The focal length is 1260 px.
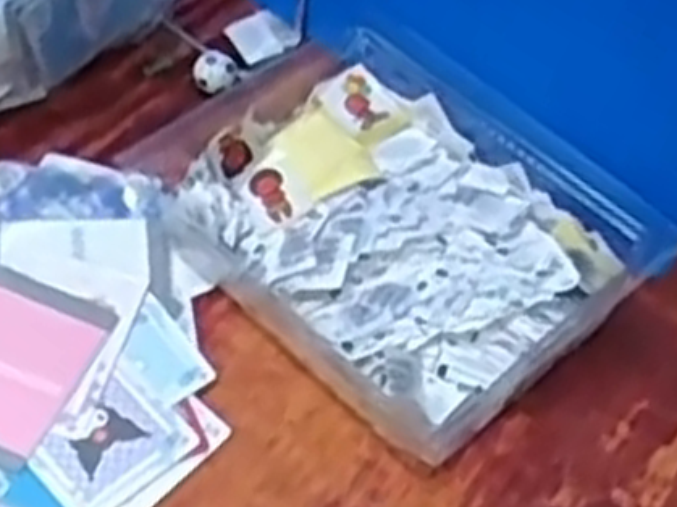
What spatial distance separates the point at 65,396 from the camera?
0.56 metres

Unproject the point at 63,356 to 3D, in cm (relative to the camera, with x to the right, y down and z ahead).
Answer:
(-12.4, 4.6, 57.1)

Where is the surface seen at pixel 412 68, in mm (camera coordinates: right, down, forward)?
(38, -93, 639)

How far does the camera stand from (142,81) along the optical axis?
0.70m

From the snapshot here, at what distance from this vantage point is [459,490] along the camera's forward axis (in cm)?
54.9

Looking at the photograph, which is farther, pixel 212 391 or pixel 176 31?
pixel 176 31

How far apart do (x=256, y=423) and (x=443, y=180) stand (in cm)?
15.3

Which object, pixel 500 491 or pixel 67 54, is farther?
pixel 67 54

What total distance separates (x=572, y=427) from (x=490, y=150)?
0.14m

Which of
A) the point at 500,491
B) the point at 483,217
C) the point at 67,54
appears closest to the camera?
the point at 500,491

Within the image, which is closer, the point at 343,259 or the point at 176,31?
the point at 343,259

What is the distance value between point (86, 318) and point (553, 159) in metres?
0.23

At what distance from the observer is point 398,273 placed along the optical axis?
58.4 cm

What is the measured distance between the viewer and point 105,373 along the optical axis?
1.863ft

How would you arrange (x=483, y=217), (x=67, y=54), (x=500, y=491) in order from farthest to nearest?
1. (x=67, y=54)
2. (x=483, y=217)
3. (x=500, y=491)

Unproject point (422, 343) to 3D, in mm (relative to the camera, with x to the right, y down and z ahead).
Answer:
(38, 40, 567)

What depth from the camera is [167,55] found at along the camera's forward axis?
72.0 centimetres

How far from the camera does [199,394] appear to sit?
573 mm

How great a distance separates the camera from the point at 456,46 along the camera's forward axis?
2.153 ft

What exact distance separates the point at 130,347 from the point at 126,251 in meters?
0.06

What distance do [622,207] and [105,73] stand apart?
0.31 m

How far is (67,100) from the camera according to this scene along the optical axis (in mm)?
694

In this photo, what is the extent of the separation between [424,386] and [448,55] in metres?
0.18
